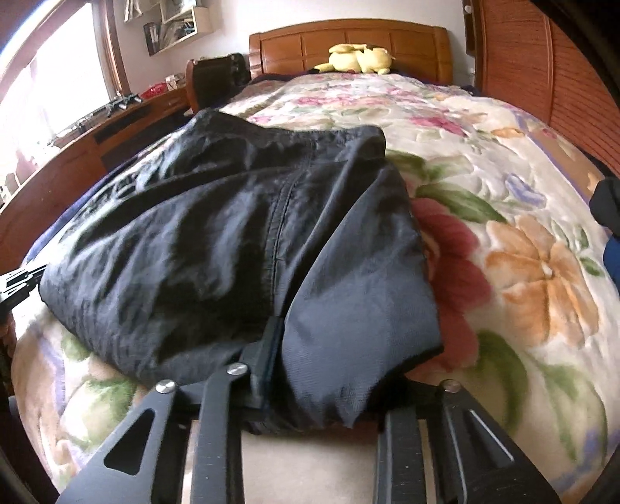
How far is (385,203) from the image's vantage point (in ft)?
0.435

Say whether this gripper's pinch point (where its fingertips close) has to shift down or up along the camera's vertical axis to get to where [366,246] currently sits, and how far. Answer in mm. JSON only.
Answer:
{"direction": "up", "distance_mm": 46}

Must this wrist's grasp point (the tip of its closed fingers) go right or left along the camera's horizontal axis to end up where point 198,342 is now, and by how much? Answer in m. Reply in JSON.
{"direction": "left", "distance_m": 0.057}

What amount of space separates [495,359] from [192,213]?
21.9 cm

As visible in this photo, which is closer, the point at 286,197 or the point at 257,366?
the point at 257,366

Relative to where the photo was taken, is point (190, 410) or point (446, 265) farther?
point (446, 265)

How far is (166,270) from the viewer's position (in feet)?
0.414

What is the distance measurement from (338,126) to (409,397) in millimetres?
462

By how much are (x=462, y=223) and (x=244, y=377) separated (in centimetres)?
21.9

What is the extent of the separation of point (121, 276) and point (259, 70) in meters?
1.993

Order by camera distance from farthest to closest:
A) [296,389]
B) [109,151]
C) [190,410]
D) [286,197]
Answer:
1. [109,151]
2. [286,197]
3. [296,389]
4. [190,410]

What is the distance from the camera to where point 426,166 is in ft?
0.887

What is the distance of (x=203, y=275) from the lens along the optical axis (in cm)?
13.1

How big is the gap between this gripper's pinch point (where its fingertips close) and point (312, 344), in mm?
37

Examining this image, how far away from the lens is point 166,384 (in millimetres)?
70

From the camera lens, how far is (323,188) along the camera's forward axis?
16.1 cm

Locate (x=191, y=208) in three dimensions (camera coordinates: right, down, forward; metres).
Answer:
(-0.077, -0.039, 0.152)

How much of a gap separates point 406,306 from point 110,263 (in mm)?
180

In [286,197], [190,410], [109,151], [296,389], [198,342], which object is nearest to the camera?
[190,410]

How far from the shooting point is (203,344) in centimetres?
11.7

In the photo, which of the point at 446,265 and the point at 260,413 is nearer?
the point at 260,413

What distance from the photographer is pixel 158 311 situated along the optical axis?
4.68 inches

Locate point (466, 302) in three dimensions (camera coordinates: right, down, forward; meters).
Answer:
(0.112, 0.025, 0.146)

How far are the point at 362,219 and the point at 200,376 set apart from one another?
11.3 centimetres

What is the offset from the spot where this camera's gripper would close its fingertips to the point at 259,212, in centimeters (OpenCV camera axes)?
(-3.0, -7.0, 2.1)

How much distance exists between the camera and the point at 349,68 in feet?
3.832

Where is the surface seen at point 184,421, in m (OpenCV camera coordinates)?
(-0.040, 0.051, 0.063)
